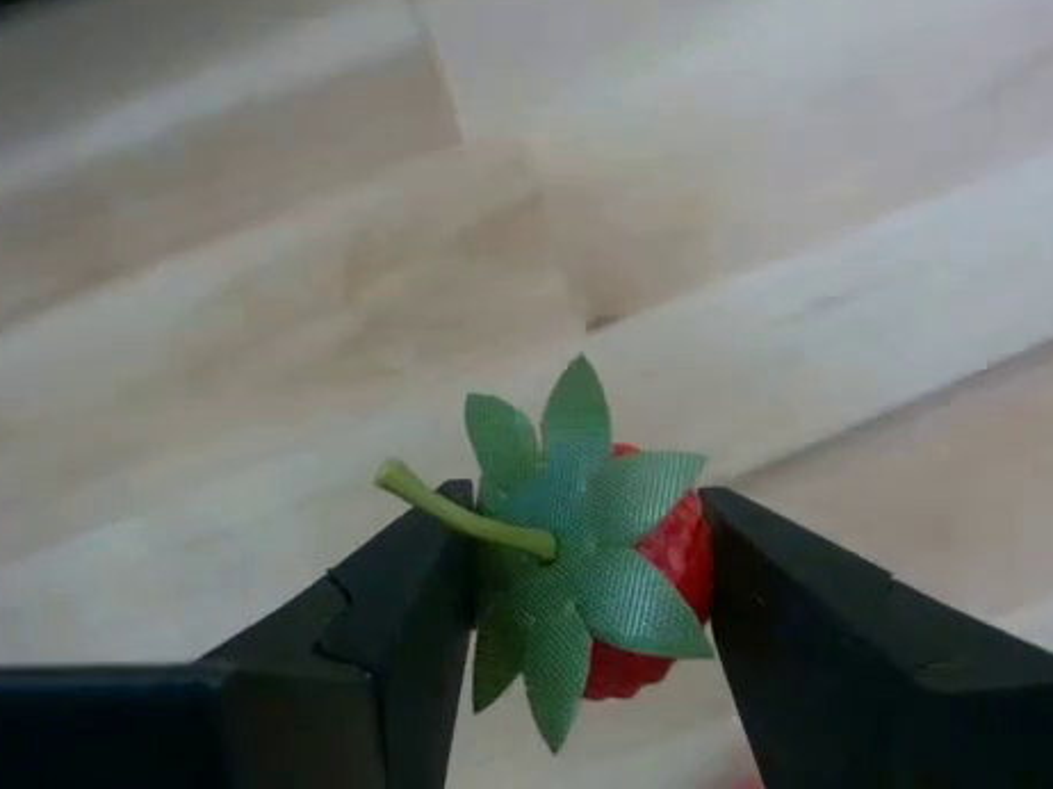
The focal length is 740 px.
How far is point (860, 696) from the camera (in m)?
0.065
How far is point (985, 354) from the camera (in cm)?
15.5
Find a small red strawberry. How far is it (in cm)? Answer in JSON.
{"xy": [596, 582], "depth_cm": 9.1}
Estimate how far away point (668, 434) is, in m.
0.156
